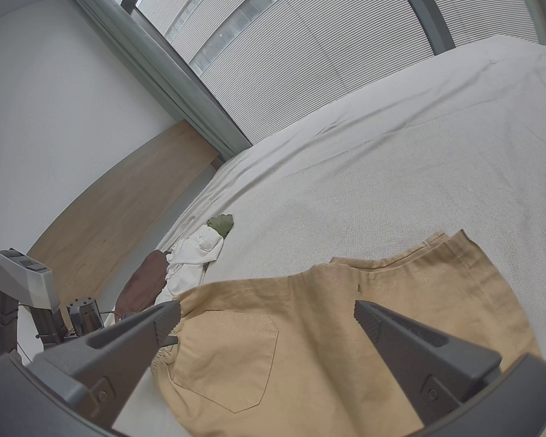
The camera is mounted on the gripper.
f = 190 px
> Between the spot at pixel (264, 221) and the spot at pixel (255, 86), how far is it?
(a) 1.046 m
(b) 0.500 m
a
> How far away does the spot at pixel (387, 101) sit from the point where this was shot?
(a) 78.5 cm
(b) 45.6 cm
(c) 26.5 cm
b
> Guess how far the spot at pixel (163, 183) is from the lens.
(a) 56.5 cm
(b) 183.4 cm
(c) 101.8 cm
c
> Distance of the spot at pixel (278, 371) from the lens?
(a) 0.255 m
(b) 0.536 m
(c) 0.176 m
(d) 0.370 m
c
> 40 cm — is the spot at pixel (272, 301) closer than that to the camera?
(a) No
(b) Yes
b
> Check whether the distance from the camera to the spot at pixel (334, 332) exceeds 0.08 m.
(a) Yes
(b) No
a
